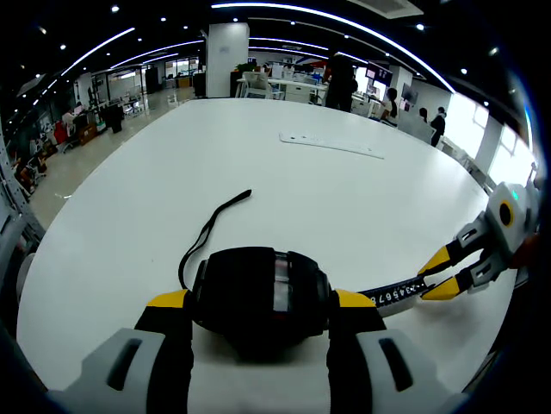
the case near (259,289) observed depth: 8.1 cm
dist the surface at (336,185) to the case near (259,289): 25.3 cm
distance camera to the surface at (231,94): 402.6 cm
